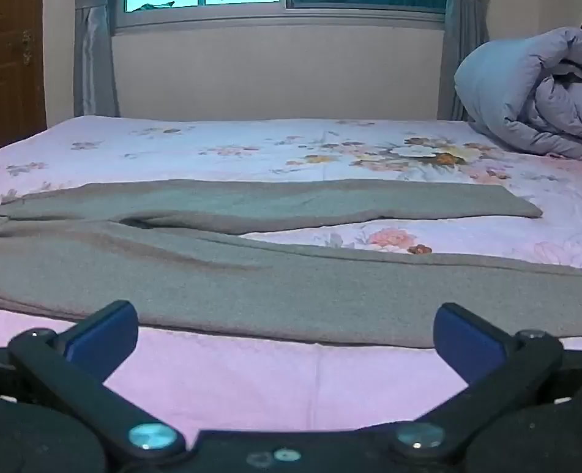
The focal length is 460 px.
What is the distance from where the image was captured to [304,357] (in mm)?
352

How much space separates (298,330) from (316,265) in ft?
0.421

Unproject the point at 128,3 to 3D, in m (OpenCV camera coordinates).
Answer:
(-0.817, -1.148, 1.976)

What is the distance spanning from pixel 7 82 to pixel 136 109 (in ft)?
2.606

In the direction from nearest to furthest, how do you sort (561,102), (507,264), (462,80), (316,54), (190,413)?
(190,413) → (507,264) → (561,102) → (462,80) → (316,54)

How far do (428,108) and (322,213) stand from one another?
159.5 cm

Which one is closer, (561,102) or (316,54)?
(561,102)

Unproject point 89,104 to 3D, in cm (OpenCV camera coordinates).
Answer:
(-92.1, -58.4, 188.0)

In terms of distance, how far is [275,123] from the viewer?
1427 millimetres

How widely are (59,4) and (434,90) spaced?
6.147 ft

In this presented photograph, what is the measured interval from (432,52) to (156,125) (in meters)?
1.271

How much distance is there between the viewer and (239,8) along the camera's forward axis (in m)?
1.910

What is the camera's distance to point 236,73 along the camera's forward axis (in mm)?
1975

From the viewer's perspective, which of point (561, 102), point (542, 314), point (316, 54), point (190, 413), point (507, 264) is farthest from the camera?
point (316, 54)

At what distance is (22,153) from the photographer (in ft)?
3.509

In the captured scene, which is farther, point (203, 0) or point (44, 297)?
point (203, 0)

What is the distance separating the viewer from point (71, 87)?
1986mm

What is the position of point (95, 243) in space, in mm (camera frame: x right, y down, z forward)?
(-242, 12, 535)

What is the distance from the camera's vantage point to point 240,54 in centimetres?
194.9

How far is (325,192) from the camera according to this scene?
2.312 feet

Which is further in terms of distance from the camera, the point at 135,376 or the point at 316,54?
the point at 316,54

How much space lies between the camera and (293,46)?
192.9 cm

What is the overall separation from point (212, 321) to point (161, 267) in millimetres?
129
